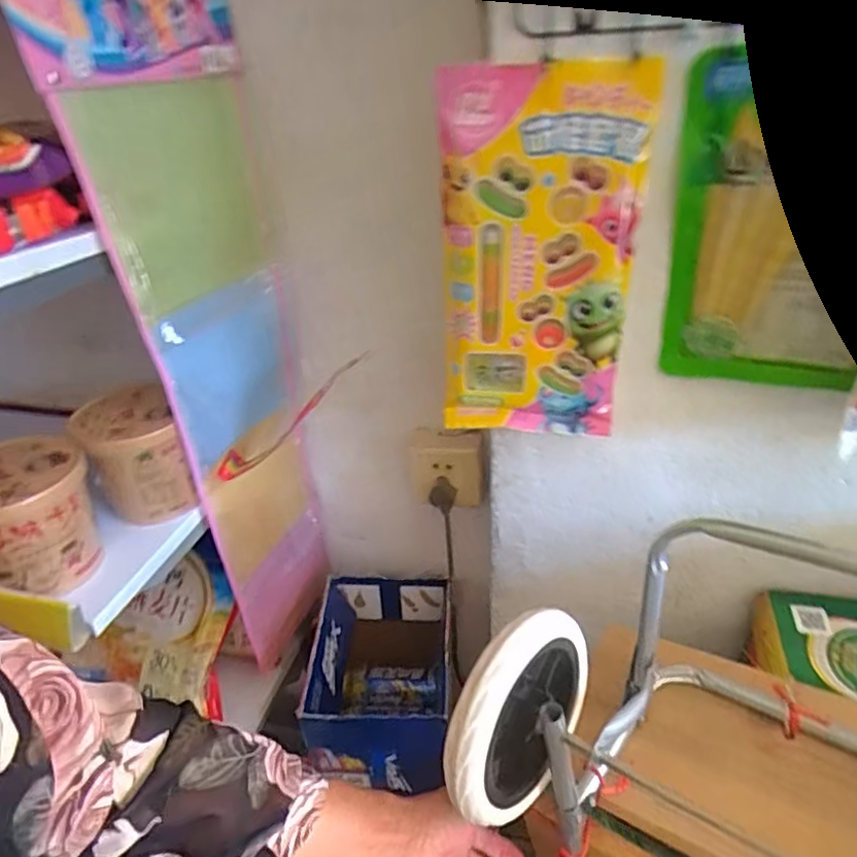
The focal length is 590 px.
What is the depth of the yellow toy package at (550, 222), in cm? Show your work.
Opposite edges: (558, 60), (558, 433)
True size ≈ 30.2 cm
Size in pixels = 433 − 60 = 373 px
Distance from the camera = focal length × true size ÷ size in pixels = 590 × 30.2 ÷ 373 = 47.8 cm
